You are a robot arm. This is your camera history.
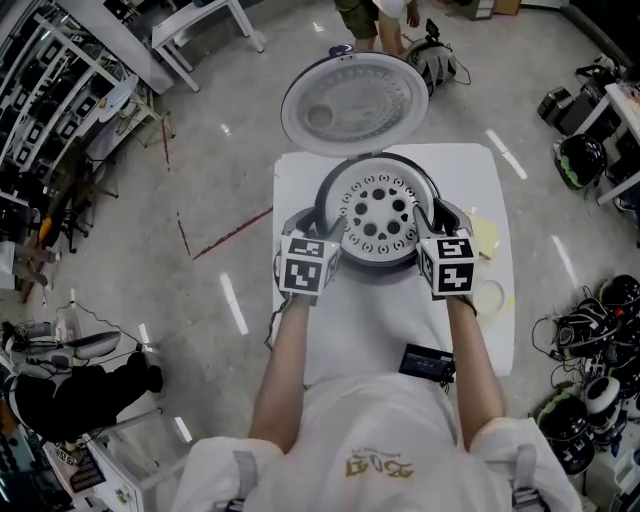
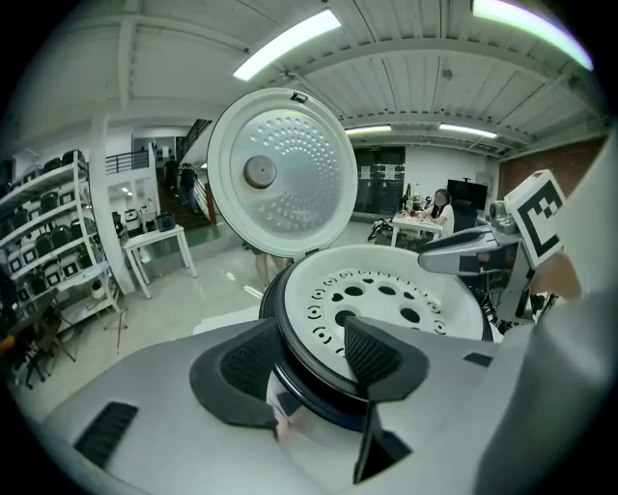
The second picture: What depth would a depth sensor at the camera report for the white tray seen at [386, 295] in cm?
Approximately 18.1 cm.
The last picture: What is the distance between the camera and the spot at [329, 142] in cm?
The depth is 23.2 cm.
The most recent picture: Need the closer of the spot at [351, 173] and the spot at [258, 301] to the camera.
The spot at [351, 173], by the look of it.
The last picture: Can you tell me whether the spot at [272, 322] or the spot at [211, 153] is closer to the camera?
The closer one is the spot at [272, 322].
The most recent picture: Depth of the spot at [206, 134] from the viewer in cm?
I'd say 284.3 cm.
